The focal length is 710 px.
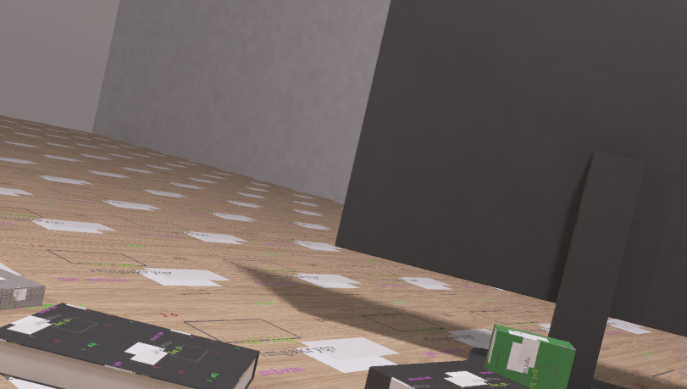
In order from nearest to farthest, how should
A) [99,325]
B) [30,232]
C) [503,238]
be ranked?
[99,325] < [503,238] < [30,232]

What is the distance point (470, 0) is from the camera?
845 mm

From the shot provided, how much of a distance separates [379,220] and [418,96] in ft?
0.521

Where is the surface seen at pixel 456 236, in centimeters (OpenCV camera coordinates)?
(13.5, 5.0, 84.6)

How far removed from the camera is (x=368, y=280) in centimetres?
132.8

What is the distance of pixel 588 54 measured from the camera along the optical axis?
31.98 inches

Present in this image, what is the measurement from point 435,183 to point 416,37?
0.179 meters

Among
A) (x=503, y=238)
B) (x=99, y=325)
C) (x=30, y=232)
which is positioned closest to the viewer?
(x=99, y=325)

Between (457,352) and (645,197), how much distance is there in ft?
0.987

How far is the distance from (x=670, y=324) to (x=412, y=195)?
0.323 m

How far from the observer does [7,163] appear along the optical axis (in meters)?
1.915

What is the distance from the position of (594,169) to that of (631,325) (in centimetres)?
88.7

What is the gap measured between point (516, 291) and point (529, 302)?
742 millimetres

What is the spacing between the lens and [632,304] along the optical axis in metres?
0.798

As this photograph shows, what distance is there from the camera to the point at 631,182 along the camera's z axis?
775 mm

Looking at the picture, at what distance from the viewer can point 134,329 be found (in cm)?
60.7

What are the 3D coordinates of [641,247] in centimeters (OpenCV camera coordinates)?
(33.6, 5.9, 79.7)

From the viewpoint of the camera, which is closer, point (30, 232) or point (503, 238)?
point (503, 238)

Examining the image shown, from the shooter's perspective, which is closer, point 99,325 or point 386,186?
point 99,325

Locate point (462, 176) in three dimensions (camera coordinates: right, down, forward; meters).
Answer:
(0.142, -0.021, 0.845)

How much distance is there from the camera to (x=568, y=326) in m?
0.789

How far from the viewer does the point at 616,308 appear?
0.802 metres
